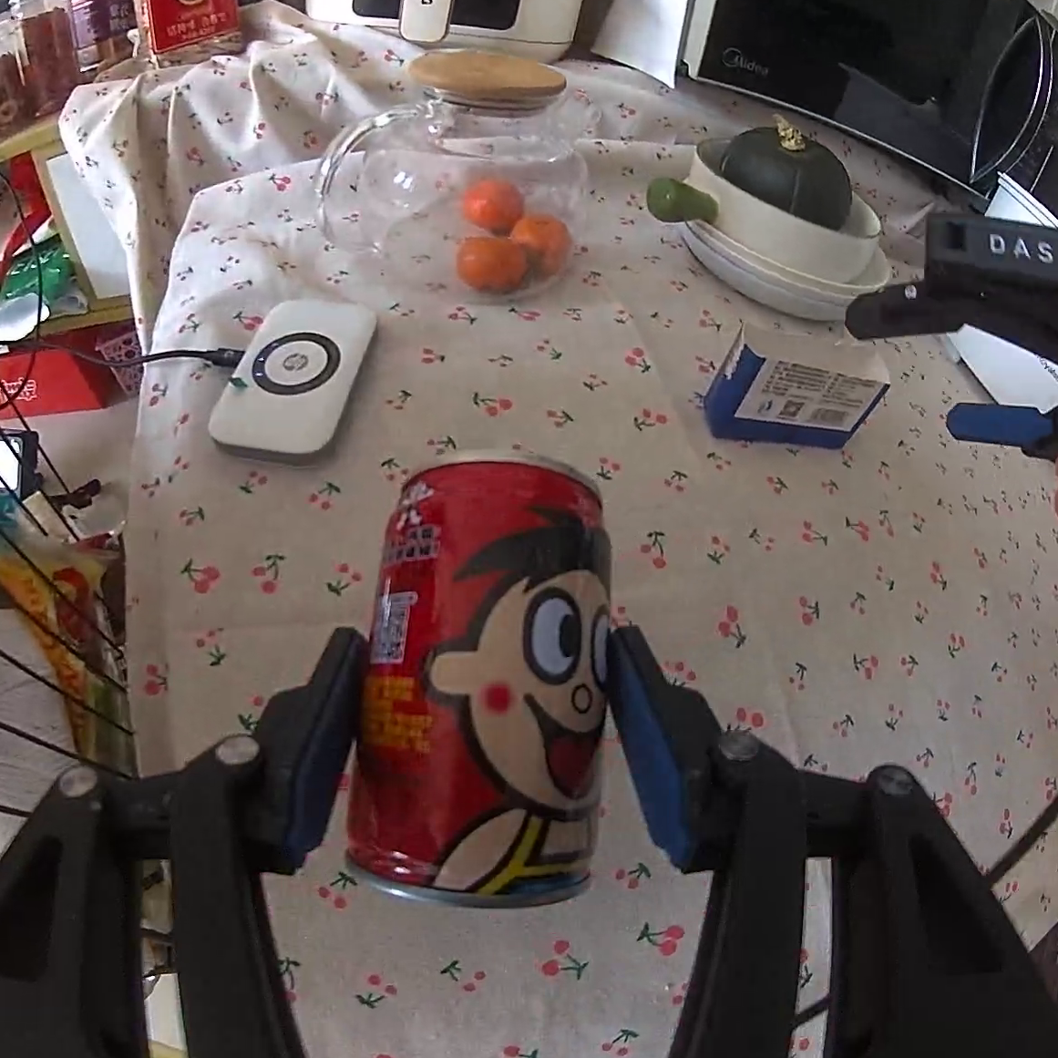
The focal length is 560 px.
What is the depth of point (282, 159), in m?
0.345
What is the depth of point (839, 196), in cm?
28.7
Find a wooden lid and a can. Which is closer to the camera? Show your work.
Wooden lid: pixel (490, 77), depth ≈ 22.2 cm
Can: pixel (475, 781), depth ≈ 8.3 cm
Depths: 8.3 < 22.2
Answer: can
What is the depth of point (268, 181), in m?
0.335
